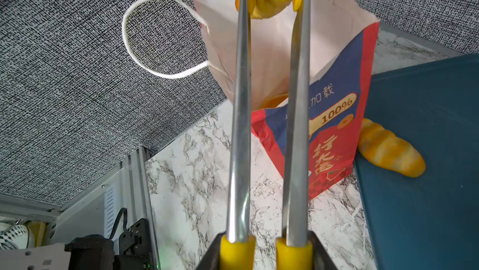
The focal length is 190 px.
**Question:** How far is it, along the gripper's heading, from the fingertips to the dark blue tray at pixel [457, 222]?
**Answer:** roughly 12.3 cm

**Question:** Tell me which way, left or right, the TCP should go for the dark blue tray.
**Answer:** right

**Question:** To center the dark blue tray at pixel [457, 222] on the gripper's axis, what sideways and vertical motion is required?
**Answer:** 26.0 cm to the right, then 12.8 cm down

